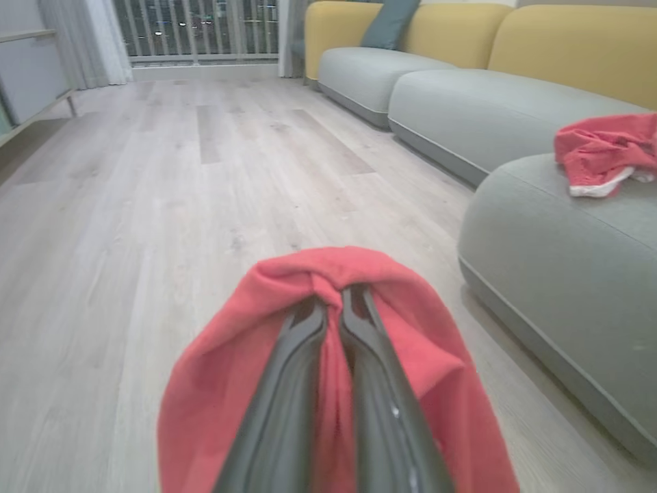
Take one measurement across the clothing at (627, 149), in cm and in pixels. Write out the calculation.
True size ~ 11.5 cm
Opposite edges: (615, 115), (638, 180)
Size in the image = sqrt((638 - 615)**2 + (180 - 115)**2) = 69 px
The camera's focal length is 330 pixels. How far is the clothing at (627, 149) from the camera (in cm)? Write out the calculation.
Distance from the camera = focal length * true size / size in the image = 330 * 11.5 / 69 = 55.0 cm
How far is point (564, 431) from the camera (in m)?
0.566
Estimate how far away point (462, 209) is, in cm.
124.6
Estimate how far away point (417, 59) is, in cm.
208.2
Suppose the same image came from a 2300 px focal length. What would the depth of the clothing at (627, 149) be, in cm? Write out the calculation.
Distance from the camera = focal length * true size / size in the image = 2300 * 11.5 / 69 = 383.3 cm
